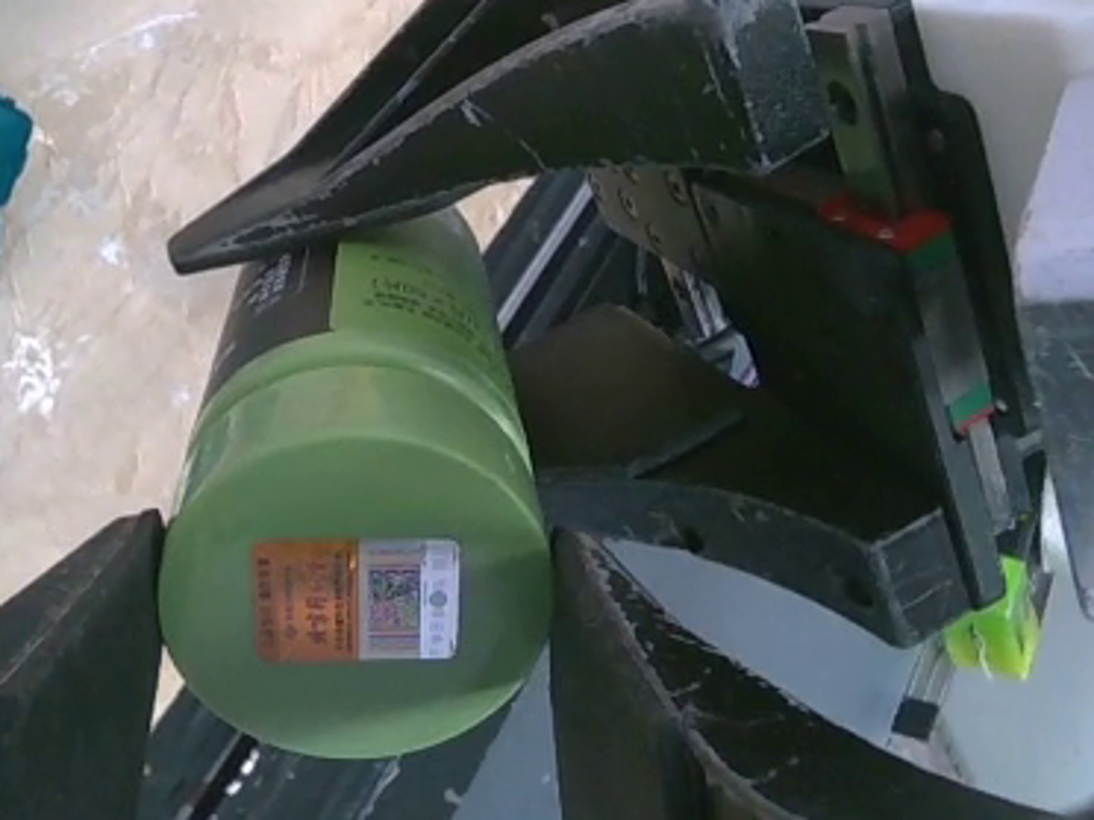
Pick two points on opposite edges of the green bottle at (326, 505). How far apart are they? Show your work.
Real size: about 4.4 cm
Endpoints: (166, 545), (526, 457)
Size in pixels = sqrt((526 - 166)^2 + (545 - 457)^2) = 371 px
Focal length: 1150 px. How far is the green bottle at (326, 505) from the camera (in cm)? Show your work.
Distance = focal length * real size / size in pixels = 1150 * 4.4 / 371 = 13.6 cm
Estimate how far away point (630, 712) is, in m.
0.09
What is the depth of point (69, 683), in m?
0.10
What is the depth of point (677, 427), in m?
0.19
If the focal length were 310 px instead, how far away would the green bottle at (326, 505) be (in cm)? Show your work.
Distance = focal length * real size / size in pixels = 310 * 4.4 / 371 = 3.7 cm
